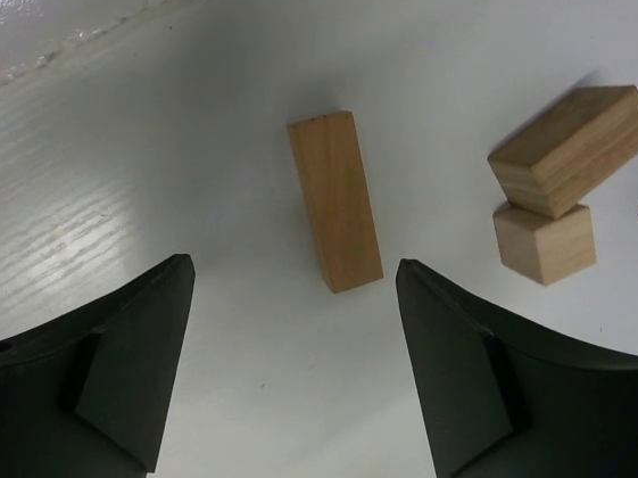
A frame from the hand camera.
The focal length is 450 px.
- Within the frame, could more equal-width items be lined up side by side to the right of the small cube near (543, 242) than to its left?
= no
- If the camera panned right, would the tan bar's distance from the centre of the view grow?
= no
- For someone being photographed and looking back at this camera, is the tan bar on their left or right?
= left
- A horizontal line sweeps down the photo from the top edge. Which of the small cube near (543, 242) or the tan bar does it touch first?
= the tan bar
- Of right or left, which half of the picture contains the small cube near (543, 242)?
= right
